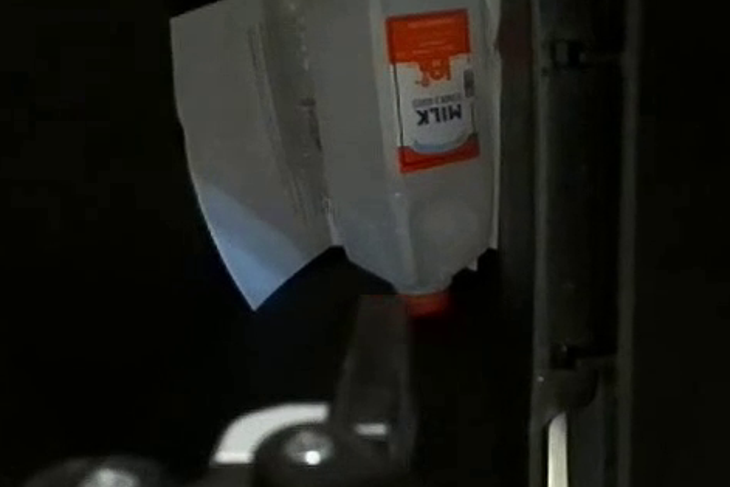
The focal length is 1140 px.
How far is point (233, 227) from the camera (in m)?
0.822
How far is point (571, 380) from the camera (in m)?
0.484
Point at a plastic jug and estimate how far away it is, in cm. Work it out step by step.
Position in the image: (392, 20)
Edges: (321, 147), (487, 127)
Apparent span = √((487 - 321)² + (147 - 127)²) = 167 px
True span ≈ 11.7 cm
Distance = focal length · true span / apparent span = 1140 · 11.7 / 167 = 79.9 cm
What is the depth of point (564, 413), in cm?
49.3
